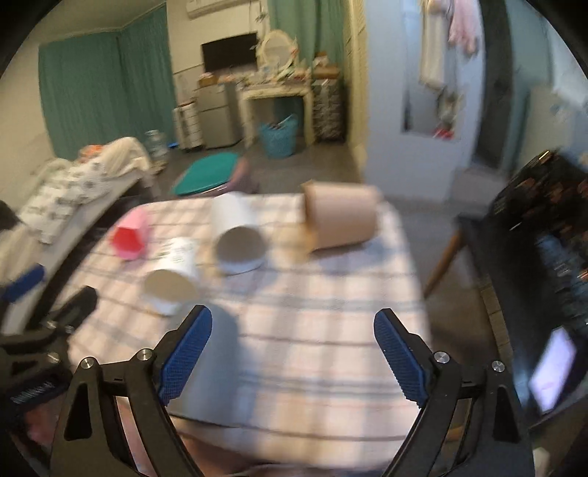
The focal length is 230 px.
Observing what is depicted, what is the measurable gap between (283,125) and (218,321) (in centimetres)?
205.4

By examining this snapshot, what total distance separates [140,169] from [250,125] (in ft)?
4.596

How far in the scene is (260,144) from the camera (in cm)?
242.7

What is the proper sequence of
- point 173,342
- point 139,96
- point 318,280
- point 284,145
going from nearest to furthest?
point 173,342 < point 318,280 < point 284,145 < point 139,96

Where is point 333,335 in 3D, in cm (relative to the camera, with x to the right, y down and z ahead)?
(3.9, 8.8, 20.9)

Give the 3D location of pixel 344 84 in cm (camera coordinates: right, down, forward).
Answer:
(53.1, -171.0, 190.7)

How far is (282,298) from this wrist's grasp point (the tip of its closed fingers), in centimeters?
12.3

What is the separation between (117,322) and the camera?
0.743 feet

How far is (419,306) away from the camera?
22.0 cm

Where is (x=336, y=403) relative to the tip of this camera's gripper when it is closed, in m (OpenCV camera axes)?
(0.035, 0.098, 0.029)

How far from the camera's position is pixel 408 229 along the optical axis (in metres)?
1.133

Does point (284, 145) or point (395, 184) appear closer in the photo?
point (395, 184)

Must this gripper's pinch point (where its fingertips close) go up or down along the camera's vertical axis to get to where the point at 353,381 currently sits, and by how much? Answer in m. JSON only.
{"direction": "down", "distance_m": 0.084}

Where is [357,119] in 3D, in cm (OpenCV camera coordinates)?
(54.4, -108.7, 166.1)

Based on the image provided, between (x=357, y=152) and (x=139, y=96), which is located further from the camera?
(x=139, y=96)

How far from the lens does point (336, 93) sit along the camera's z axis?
1858 mm

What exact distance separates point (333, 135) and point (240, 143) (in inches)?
45.76

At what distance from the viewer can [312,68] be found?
1.901 m

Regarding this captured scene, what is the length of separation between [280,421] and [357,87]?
205.0 centimetres

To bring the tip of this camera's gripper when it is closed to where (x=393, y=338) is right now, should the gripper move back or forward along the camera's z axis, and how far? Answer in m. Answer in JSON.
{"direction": "back", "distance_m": 0.043}

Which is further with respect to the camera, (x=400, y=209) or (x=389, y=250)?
(x=400, y=209)

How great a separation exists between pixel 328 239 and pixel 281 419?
198mm

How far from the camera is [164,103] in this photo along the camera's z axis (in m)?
2.428

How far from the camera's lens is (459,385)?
0.050 metres

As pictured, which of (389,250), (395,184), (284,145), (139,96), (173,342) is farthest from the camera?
(139,96)

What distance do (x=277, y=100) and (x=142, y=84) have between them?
7.397ft

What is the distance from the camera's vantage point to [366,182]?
132.9 centimetres
